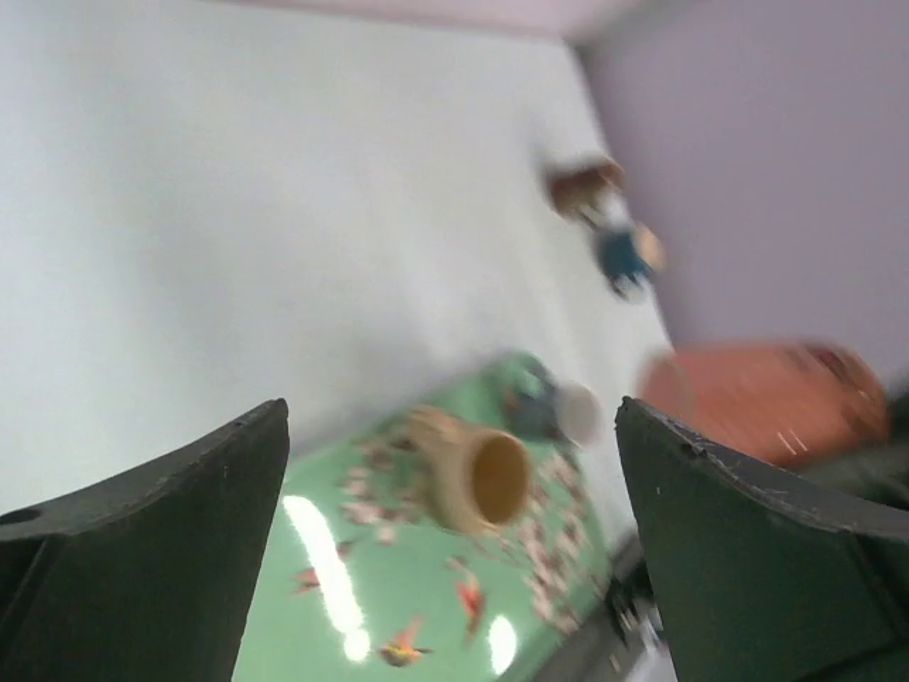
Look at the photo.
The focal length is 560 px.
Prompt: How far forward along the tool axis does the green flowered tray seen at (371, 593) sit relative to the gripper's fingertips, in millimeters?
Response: 59 mm

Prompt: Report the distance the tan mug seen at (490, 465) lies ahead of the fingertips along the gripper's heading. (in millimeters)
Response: 170 mm

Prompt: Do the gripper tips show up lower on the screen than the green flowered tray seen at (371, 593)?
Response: no

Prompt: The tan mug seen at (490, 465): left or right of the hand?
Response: right

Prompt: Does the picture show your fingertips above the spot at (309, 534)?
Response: yes

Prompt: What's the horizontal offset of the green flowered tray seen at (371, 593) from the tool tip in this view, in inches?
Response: left: 2.9 in

